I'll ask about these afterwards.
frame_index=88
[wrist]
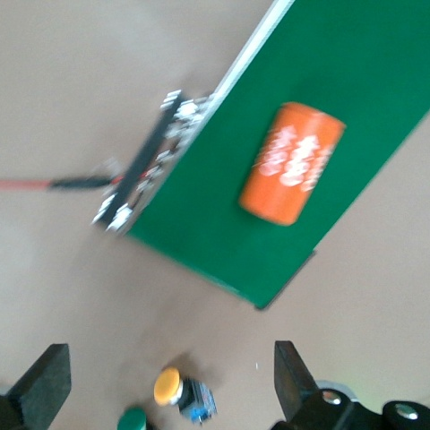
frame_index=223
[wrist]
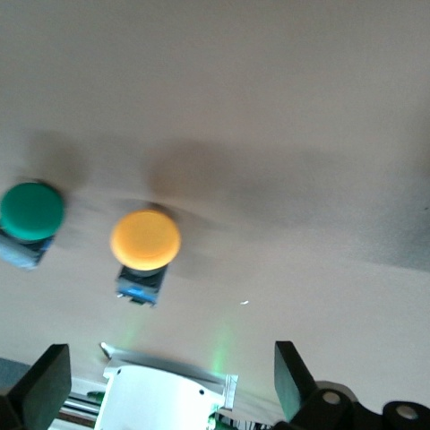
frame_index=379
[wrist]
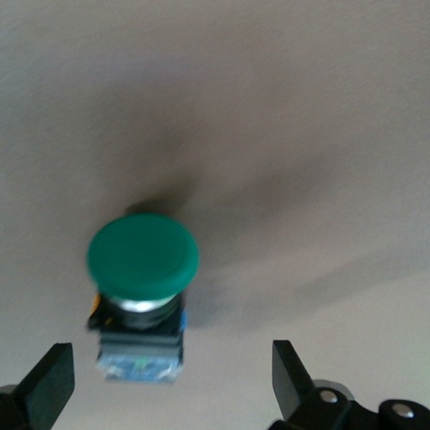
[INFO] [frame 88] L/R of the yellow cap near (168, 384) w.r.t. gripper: Left.
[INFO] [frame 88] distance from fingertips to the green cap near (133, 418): 33.1 cm.
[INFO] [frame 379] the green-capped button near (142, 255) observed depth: 11.5 cm.
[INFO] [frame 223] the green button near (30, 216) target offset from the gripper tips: Left by 9.1 cm, up by 5.9 cm, forward by 5.4 cm.
